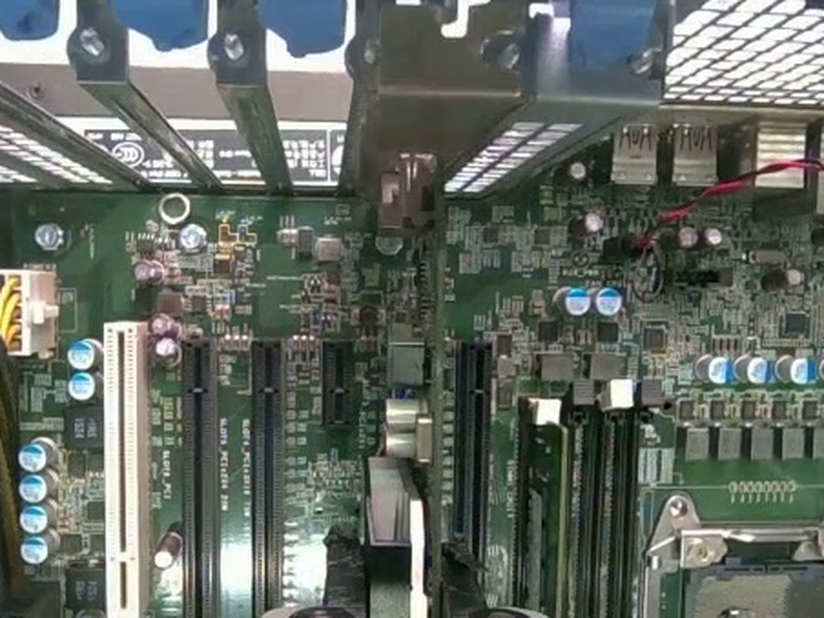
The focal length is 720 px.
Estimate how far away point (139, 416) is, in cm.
20.7
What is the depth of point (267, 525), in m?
0.218
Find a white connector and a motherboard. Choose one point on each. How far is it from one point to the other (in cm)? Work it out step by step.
White connector: pixel (35, 310), depth ≈ 19.3 cm
Motherboard: pixel (640, 423), depth ≈ 21.7 cm
Difference across the image ≈ 17.6 cm
Depth difference = 21.7 - 19.3 = 2.4 cm
Total distance = √(difference across the image² + depth difference²) = √(17.6² + 2.4²) = 17.8 cm
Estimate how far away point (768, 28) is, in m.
0.131
